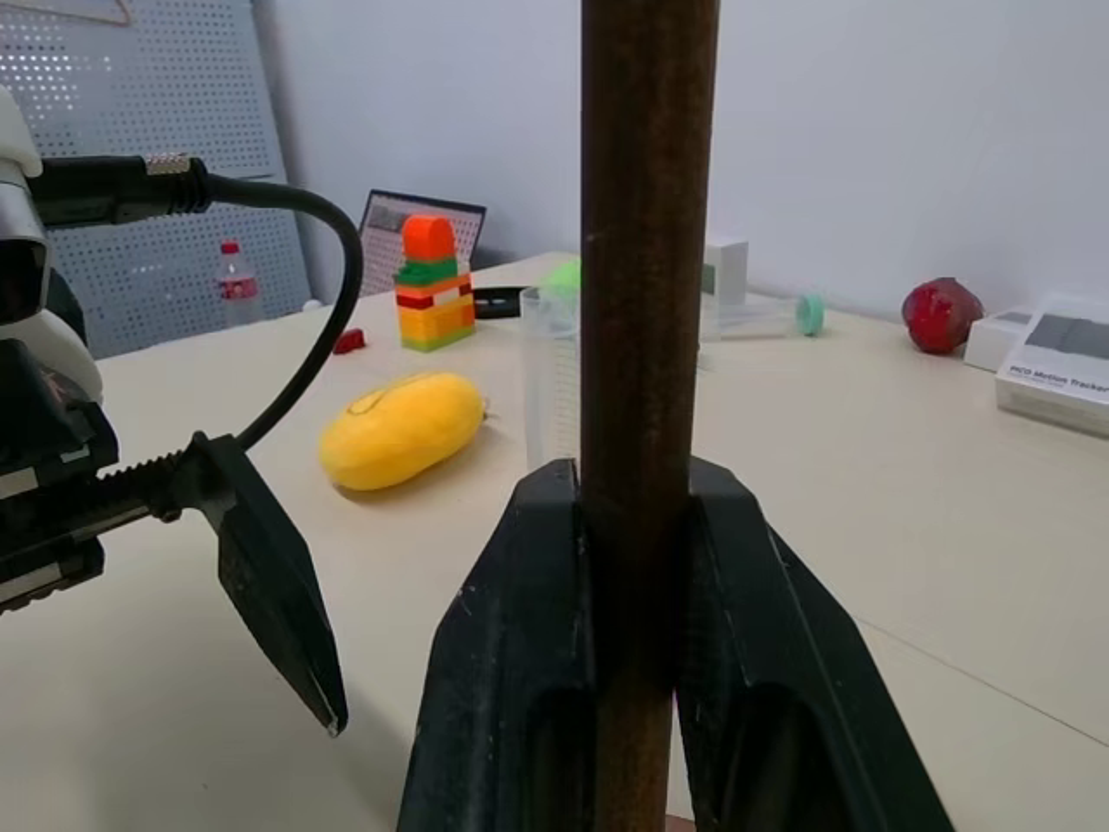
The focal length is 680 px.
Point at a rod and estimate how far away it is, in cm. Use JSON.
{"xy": [648, 51], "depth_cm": 6.3}
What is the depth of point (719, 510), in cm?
7.5
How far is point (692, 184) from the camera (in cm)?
6.8
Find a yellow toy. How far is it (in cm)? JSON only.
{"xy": [409, 425], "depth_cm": 38.0}
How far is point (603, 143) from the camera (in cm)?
6.7
